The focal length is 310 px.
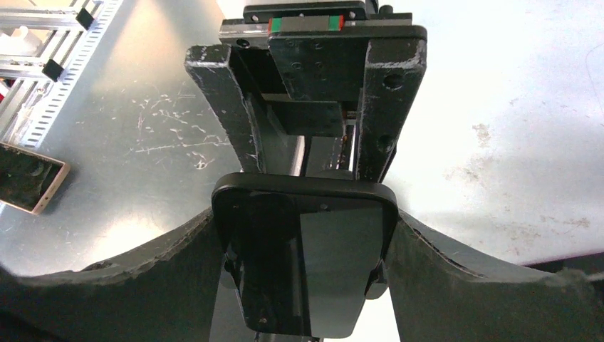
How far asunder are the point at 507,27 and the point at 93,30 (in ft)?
2.34

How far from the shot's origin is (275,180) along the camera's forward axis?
0.11 meters

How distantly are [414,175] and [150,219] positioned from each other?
34.6 cm

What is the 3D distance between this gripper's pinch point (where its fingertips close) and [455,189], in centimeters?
28.8

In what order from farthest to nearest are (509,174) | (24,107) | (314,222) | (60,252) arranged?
(24,107), (60,252), (509,174), (314,222)

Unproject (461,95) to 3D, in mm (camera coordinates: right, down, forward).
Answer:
(216, -106, 422)

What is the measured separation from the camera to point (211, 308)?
122 mm

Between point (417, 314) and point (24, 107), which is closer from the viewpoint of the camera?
point (417, 314)

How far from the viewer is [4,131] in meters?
0.49

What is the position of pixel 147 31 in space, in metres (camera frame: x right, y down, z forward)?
(-0.285, -0.253, 0.550)

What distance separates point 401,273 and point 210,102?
0.11 meters

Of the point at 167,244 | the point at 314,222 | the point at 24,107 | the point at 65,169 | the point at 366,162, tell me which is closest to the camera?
the point at 167,244

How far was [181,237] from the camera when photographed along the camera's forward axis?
98mm

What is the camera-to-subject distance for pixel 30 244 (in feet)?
1.34

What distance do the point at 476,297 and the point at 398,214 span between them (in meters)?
0.06

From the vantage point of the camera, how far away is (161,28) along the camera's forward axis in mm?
548

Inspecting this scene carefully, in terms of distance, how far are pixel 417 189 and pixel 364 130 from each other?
10.67 inches

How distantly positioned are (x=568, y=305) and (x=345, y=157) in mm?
362

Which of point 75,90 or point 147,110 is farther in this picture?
point 75,90

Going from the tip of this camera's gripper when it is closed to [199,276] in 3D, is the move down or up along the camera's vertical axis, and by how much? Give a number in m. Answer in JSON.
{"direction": "down", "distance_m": 0.019}

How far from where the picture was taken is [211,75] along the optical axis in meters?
0.12

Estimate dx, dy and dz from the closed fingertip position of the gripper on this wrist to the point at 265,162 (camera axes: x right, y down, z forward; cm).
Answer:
(-2.0, -2.3, 1.0)

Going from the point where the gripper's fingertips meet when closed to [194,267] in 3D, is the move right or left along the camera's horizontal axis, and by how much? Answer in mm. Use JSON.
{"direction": "left", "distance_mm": 36}

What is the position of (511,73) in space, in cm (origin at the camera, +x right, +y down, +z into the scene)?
(28.9, -13.7, 42.6)

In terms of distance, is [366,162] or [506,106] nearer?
[366,162]

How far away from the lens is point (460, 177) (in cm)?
37.6

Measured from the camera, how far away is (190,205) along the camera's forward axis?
15.82 inches
